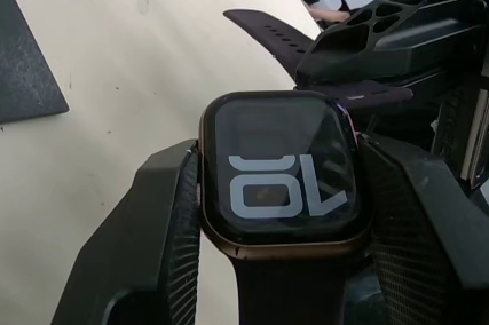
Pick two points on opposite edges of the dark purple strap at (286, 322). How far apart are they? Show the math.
Physical size ≈ 2.0 cm
Endpoints: (239, 322), (341, 322)
Size in pixels = 341 - 239 = 102 px
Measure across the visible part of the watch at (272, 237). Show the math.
Physical size ≈ 2.9 cm
Endpoints: (210, 238), (367, 236)
Size in pixels = √((367 - 210)² + (238 - 236)²) = 157 px
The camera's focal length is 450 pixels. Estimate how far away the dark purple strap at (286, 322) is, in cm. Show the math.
Depth = focal length × physical size / size in pixels = 450 × 2.0 / 102 = 8.8 cm
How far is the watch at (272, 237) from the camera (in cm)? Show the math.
Depth = focal length × physical size / size in pixels = 450 × 2.9 / 157 = 8.3 cm
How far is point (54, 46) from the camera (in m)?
0.21
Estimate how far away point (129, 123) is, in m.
0.23
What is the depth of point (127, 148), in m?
0.22
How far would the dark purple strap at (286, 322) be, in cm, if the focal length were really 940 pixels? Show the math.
Depth = focal length × physical size / size in pixels = 940 × 2.0 / 102 = 18.4 cm
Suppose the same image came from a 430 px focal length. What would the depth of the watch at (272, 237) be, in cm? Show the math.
Depth = focal length × physical size / size in pixels = 430 × 2.9 / 157 = 7.9 cm
